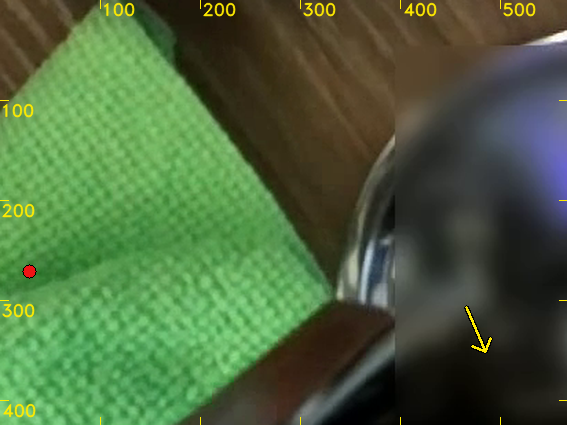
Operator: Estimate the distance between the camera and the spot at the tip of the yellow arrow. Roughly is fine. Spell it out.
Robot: Four inches
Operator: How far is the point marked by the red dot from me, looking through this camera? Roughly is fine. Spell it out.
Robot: Seven inches
